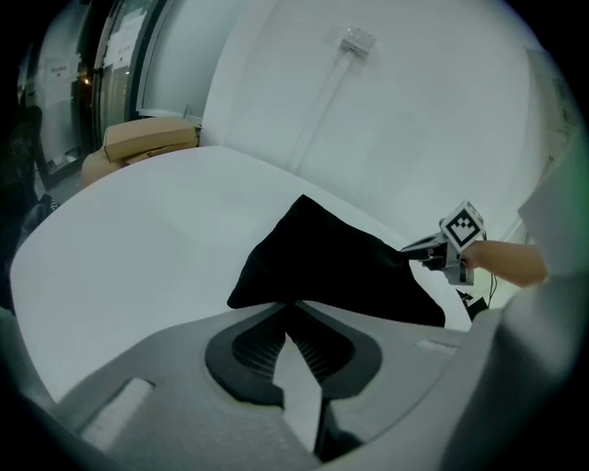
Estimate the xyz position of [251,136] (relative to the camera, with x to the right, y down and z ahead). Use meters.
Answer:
(-0.135, -0.328, 0.402)

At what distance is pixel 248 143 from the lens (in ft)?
1.364

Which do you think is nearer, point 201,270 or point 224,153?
point 201,270

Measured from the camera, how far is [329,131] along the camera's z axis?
380 mm

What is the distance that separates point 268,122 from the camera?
374 mm

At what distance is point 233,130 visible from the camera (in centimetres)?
38.4

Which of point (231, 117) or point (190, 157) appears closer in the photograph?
point (190, 157)

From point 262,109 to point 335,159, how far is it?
293 mm

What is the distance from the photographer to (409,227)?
0.581m

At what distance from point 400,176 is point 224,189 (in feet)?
1.959

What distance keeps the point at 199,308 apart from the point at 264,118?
0.510 m

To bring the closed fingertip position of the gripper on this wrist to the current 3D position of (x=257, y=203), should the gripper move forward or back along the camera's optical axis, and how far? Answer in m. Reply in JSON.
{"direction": "forward", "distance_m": 0.126}

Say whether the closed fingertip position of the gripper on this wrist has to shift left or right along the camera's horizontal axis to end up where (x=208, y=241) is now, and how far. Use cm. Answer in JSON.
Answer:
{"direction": "left", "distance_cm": 10.3}

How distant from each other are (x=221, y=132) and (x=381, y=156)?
0.565m

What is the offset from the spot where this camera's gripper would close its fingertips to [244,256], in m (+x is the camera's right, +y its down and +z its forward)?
(-0.061, -0.028, 0.040)

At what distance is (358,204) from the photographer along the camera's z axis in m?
0.531

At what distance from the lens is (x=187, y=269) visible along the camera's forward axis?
112mm

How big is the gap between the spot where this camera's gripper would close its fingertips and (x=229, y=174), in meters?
0.289

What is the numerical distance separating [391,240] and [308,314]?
43.4 cm

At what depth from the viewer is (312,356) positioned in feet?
0.254

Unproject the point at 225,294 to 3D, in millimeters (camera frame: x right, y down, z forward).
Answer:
(-61, 56, 114)

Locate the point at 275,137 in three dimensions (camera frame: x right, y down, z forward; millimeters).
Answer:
(-54, -320, 405)

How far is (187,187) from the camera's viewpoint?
0.193 metres

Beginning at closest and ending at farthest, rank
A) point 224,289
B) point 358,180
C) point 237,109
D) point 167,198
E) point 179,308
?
point 179,308, point 224,289, point 167,198, point 237,109, point 358,180

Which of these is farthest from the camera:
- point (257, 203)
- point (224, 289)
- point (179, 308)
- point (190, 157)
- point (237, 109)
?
point (237, 109)

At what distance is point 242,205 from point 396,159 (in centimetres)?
54.3
